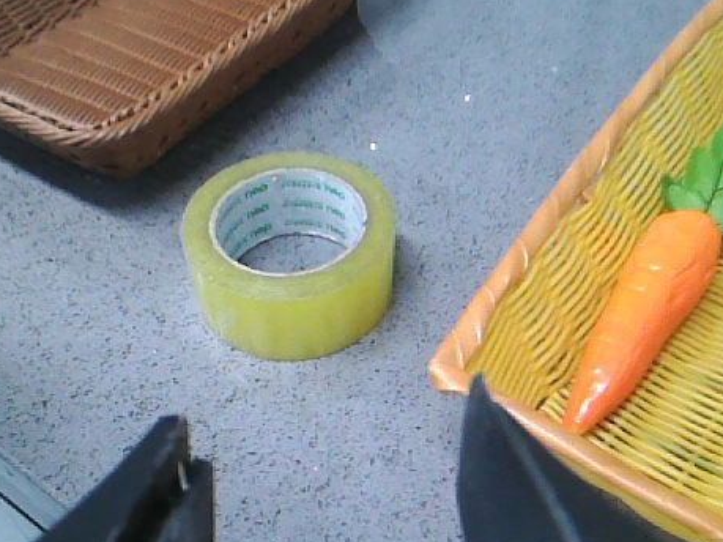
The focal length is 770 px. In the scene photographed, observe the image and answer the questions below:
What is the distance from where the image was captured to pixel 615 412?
1.196 ft

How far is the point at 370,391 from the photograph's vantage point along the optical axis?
1.262ft

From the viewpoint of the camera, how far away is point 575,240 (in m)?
0.386

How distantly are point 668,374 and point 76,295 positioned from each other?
31.0 centimetres

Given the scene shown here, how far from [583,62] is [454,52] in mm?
94

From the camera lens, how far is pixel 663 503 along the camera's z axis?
0.274 m

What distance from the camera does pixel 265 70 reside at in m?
0.549

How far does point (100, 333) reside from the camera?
1.345 feet

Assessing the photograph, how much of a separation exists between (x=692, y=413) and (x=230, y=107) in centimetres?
35.3

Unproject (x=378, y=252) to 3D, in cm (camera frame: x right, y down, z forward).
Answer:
(0.8, -0.9, 38.4)

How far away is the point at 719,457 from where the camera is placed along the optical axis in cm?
35.1

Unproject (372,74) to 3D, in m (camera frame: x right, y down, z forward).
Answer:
(0.008, -0.145, 0.573)

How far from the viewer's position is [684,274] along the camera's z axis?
380 millimetres

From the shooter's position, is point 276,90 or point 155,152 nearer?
point 155,152

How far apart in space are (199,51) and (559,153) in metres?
0.272

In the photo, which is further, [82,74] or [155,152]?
[82,74]

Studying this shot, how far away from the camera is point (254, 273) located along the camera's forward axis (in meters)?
0.373

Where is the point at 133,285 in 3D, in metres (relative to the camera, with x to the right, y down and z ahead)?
(-0.129, 0.009, 0.433)

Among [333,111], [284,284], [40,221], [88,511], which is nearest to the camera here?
[88,511]

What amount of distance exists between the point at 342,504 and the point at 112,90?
1.136 ft

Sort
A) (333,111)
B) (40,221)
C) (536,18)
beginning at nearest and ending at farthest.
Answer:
(40,221), (333,111), (536,18)

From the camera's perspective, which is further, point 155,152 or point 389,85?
point 389,85

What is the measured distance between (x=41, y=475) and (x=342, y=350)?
155 mm
